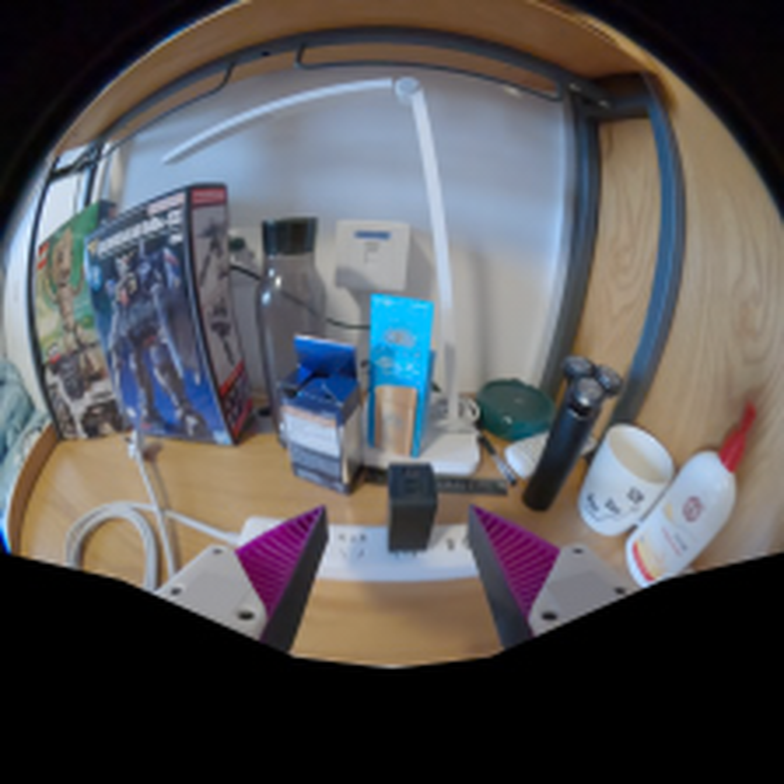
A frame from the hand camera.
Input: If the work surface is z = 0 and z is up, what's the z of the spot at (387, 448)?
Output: Approx. 2.9cm
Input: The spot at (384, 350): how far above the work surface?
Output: Approx. 13.8cm
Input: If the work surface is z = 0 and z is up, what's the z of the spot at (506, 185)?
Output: Approx. 32.7cm
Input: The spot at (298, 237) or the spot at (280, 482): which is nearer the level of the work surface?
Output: The spot at (280, 482)
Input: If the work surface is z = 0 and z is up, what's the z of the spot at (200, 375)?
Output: Approx. 10.5cm
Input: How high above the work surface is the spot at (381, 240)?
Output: Approx. 22.5cm
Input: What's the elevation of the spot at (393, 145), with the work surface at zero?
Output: Approx. 36.5cm
